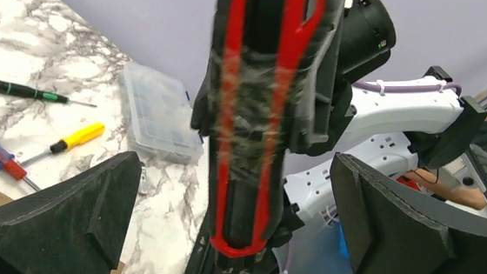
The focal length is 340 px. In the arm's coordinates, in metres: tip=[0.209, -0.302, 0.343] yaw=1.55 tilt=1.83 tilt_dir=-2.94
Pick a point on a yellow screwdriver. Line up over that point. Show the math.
Yellow screwdriver: pixel (85, 135)
Where the gripper would land: (234, 161)
Error right in the picture ≈ -0.066 m
Error up in the picture ≈ 0.305 m
Picture right, in the arm's axes = (cos(yaw), sin(yaw)) = (cos(1.55), sin(1.55)) = (0.021, 1.000)
Picture up, in the arm's axes = (-sin(yaw), cos(yaw)) = (-1.000, 0.021)
Move = error right × picture right + error up × picture up = -0.066 × (0.021, 1.000) + 0.305 × (-1.000, 0.021) = (-0.306, -0.060) m
Goal = tip + move = (0.209, -0.302) + (-0.306, -0.060) = (-0.097, -0.362) m
Length of the move = √((-0.306)² + (-0.060)²) = 0.312 m
Lined up before moving (within 0.02 m)? 0.312 ≥ 0.02, so no
